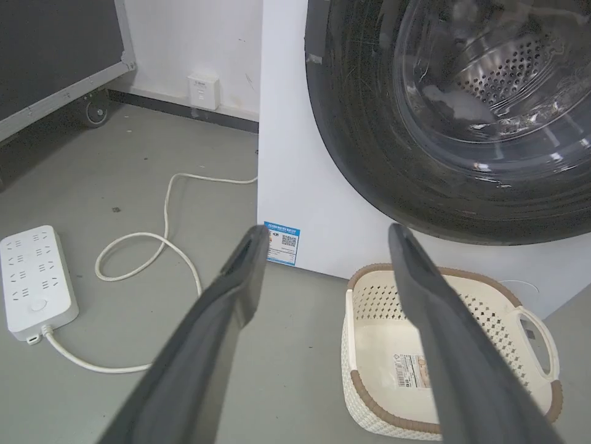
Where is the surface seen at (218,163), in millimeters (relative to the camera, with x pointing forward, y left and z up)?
(926, 229, 175)

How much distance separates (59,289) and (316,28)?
602 millimetres

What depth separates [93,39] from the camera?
845 millimetres

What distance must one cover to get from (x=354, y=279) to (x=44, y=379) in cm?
50.0

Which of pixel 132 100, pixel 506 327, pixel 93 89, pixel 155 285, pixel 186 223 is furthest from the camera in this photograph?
pixel 132 100

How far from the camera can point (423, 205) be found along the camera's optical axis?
1.313 ft

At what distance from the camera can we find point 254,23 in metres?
0.850

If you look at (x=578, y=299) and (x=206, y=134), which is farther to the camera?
(x=206, y=134)

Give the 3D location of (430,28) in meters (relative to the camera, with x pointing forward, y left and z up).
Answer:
(0.316, -0.151, 0.220)

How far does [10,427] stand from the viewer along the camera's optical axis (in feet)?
1.455

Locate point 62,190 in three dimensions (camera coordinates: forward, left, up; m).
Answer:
(0.796, 0.575, 0.077)

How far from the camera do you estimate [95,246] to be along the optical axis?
678 mm

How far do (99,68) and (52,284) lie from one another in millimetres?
651

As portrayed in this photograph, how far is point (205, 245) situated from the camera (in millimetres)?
694

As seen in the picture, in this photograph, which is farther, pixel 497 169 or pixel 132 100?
pixel 132 100

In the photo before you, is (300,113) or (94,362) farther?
(94,362)

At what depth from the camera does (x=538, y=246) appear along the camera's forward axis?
44.1 cm

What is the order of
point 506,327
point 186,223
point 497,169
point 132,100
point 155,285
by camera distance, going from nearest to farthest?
point 497,169
point 506,327
point 155,285
point 186,223
point 132,100

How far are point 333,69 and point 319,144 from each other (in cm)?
11.5

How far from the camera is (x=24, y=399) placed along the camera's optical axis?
47.0cm

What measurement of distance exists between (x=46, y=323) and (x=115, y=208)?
0.998ft

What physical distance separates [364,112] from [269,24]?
0.474ft

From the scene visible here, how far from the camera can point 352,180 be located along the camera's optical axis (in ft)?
1.334
